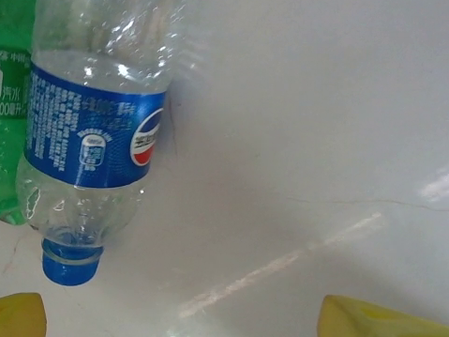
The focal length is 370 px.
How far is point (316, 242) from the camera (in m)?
0.182
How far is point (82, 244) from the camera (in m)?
0.166
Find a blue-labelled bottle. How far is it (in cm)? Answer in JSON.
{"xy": [109, 31], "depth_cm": 12.5}
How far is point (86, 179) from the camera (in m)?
0.149
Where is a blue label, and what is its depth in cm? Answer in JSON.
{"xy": [90, 136], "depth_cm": 14.0}
